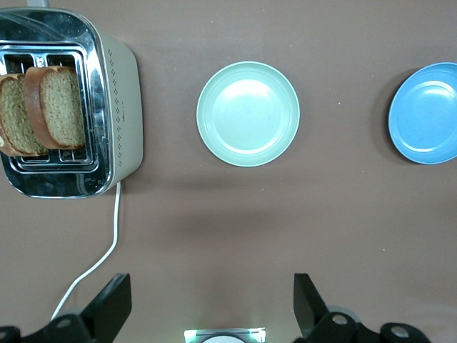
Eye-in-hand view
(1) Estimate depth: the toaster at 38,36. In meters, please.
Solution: Roughly 0.344 m.
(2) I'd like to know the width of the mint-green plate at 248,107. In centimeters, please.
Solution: About 19.8 cm, judging by the image.
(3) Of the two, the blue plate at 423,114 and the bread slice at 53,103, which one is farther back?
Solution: the blue plate
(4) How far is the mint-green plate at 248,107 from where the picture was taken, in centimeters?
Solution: About 54.8 cm.
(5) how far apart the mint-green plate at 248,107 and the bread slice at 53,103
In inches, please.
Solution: 13.1 in
